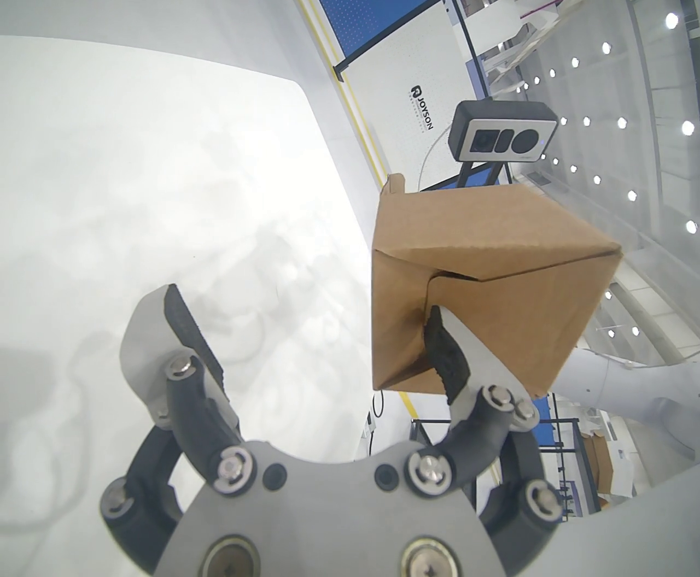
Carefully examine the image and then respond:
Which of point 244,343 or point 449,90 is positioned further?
point 449,90

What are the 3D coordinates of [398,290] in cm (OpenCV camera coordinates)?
(2.6, -0.1, 10.8)

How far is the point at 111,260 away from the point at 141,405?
0.369 feet

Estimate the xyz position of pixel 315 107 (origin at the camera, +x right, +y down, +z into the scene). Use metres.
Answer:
(-0.143, -1.436, 1.973)

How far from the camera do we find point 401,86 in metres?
2.313

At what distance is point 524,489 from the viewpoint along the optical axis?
6.1 cm

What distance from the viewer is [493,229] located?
0.099 meters

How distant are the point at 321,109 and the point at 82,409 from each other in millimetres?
2463

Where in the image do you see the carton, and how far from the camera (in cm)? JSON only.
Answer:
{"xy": [493, 258], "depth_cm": 9.3}

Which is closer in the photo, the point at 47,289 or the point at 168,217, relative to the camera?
the point at 47,289

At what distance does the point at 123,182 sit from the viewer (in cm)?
21.1

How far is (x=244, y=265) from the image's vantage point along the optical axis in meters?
0.307

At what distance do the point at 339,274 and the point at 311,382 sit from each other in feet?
0.690

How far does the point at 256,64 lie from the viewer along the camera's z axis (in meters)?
1.456

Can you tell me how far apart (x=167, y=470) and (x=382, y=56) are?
3139 mm

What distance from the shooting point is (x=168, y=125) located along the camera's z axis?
256 millimetres

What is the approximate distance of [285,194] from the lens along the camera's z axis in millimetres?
402

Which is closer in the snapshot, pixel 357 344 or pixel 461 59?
pixel 357 344
